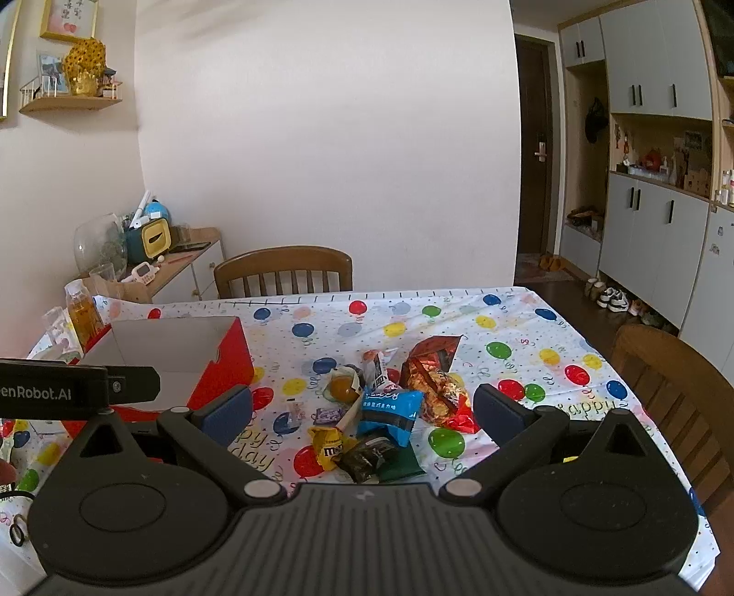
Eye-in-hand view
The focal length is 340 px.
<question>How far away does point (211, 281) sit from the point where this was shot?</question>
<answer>The depth is 121.1 cm.</answer>
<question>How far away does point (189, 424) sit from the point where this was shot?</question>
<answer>The depth is 7.6 cm.</answer>
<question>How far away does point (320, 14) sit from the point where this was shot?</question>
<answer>The depth is 94.5 cm.</answer>
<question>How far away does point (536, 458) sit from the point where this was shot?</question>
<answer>The depth is 6.5 cm.</answer>
